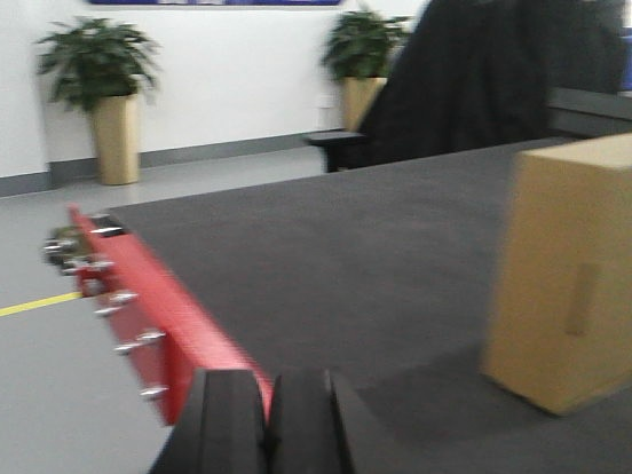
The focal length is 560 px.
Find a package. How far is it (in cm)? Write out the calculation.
Location: (569, 287)
Endpoints: (557, 145), (557, 413)
Size in the image = 413 - 145 = 268 px
Actual size ≈ 17.2 cm
Depth = focal length * actual size / size in the image = 560 * 17.2 / 268 = 35.9 cm
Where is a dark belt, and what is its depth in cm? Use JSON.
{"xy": [358, 252], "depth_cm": 65.4}
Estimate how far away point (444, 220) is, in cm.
75.0
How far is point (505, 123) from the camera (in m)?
1.500
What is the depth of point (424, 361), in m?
0.445
